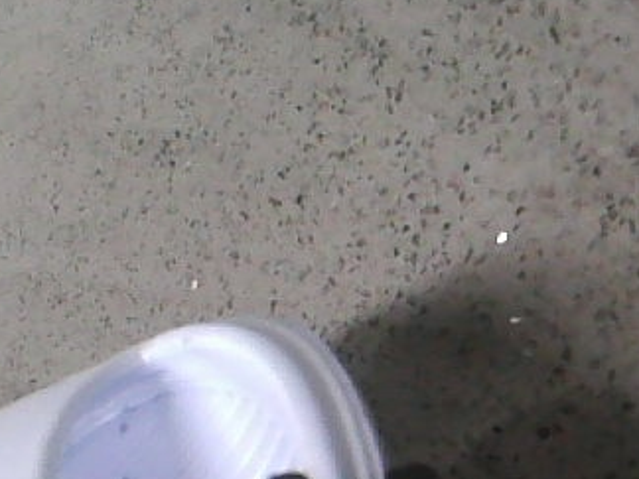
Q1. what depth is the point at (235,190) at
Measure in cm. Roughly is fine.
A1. ~28 centimetres

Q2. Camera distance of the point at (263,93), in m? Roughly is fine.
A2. ~0.28 metres

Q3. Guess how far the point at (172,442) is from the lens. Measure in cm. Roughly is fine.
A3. ~16 centimetres

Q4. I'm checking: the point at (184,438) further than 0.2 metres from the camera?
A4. no

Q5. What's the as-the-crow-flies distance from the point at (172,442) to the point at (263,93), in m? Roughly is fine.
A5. ~0.14 metres

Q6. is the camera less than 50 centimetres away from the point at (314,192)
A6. yes

